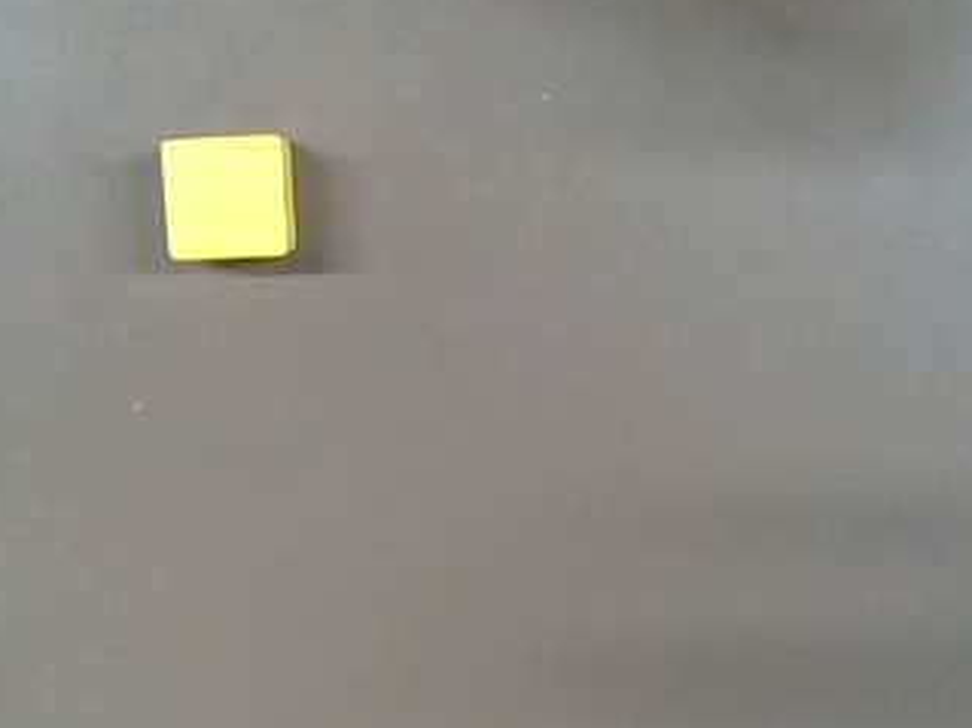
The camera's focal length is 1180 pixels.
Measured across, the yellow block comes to 5.7 centimetres.
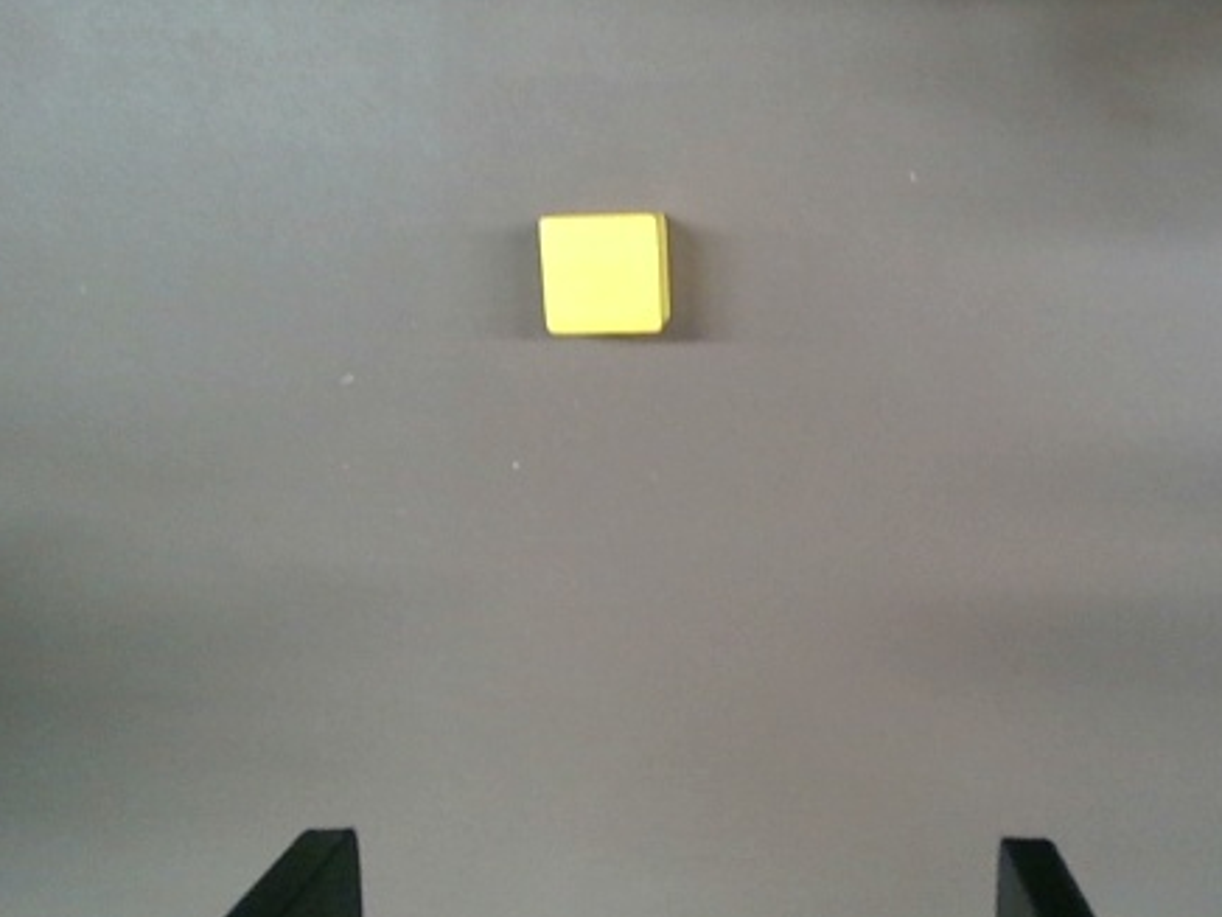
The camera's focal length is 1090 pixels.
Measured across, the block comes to 5.7 centimetres.
